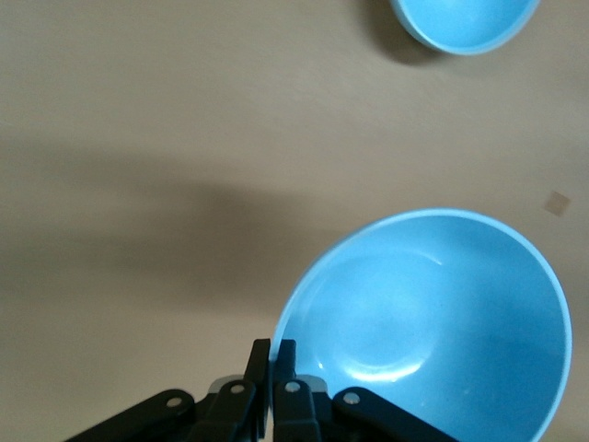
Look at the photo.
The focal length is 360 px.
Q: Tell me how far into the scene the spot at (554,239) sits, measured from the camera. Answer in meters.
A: About 0.437m
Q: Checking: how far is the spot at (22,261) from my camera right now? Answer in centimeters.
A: About 35.4cm
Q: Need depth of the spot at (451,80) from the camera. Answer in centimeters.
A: About 36.0cm
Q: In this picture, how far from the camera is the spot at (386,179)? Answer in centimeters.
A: About 38.3cm
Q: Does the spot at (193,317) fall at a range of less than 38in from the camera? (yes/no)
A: Yes
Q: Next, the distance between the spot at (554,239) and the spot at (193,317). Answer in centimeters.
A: About 44.4cm
